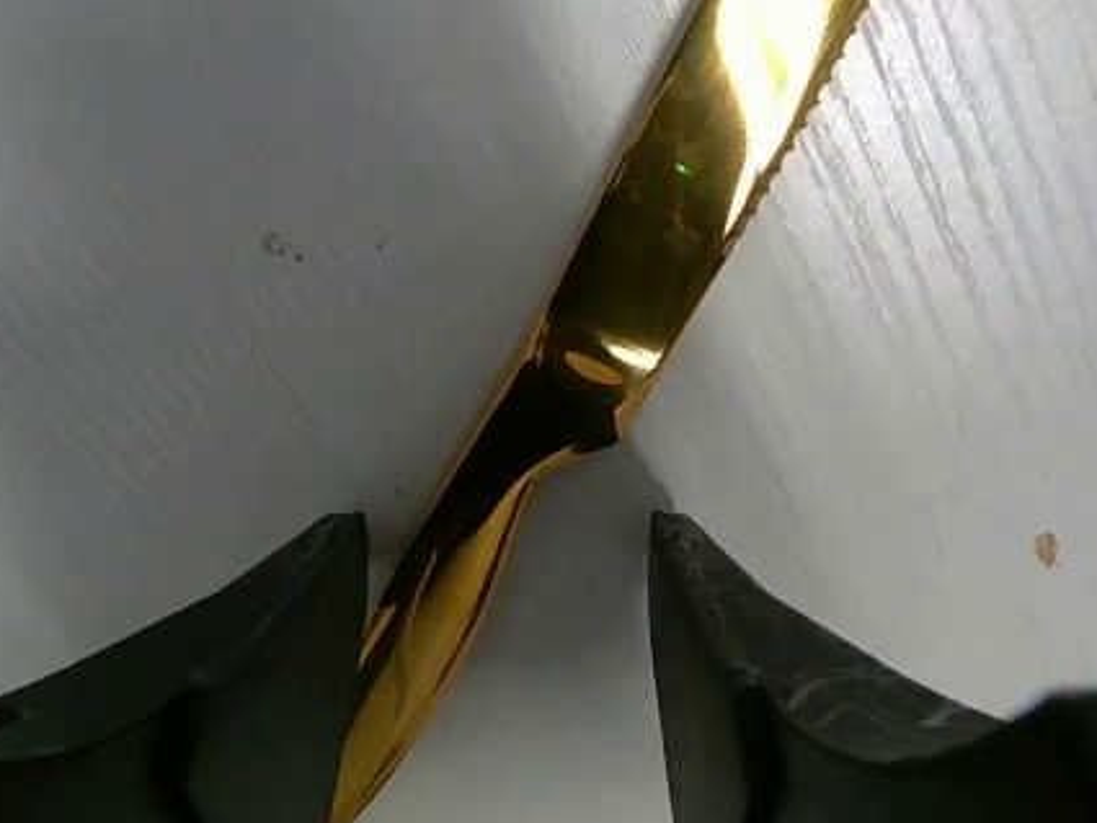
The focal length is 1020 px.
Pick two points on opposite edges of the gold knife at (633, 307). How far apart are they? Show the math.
Real span: about 1.8 cm
Edges: (564, 271), (680, 332)
Span in pixels = sqrt((680 - 564)^2 + (332 - 271)^2) = 131 px
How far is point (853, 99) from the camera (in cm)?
12.4
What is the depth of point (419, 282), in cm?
13.3
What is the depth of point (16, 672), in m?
0.16
